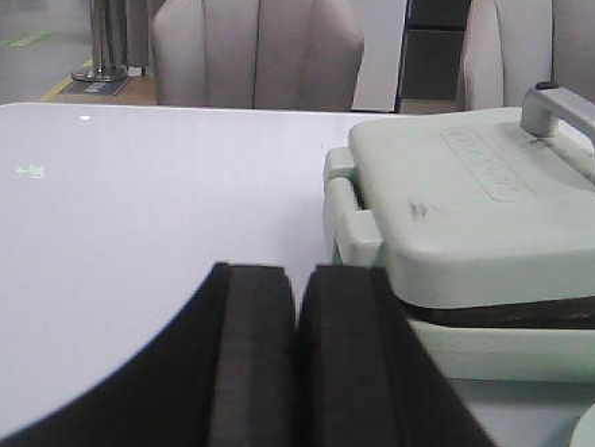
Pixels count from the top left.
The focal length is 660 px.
<question>what depth is the spot at pixel column 362, row 137 at
Answer in a sentence.</question>
<answer>From the viewpoint of this photo, the spot at pixel column 362, row 137 is 52.8 centimeters away.</answer>
<question>Estimate depth: the spot at pixel column 177, row 199. Answer in a sentence.</question>
<answer>From where the picture was taken, the spot at pixel column 177, row 199 is about 64.8 centimeters away.</answer>
<question>camera distance: the spot at pixel column 274, row 197 less than the spot at pixel column 244, row 38?</question>
<answer>yes</answer>
<question>How far off is the spot at pixel column 118, row 147 from whoever took this picture? Answer in a sentence.</question>
<answer>The spot at pixel column 118, row 147 lies at roughly 77.0 centimeters from the camera.</answer>
<question>Quick one: depth of the spot at pixel column 271, row 31? Answer in a sentence.</question>
<answer>The estimated depth of the spot at pixel column 271, row 31 from the camera is 159.6 centimeters.</answer>
<question>how far the spot at pixel column 362, row 137 from the spot at pixel column 244, row 38
Answer in a sentence.</question>
<answer>The actual distance between the spot at pixel column 362, row 137 and the spot at pixel column 244, row 38 is close to 115.3 centimeters.</answer>
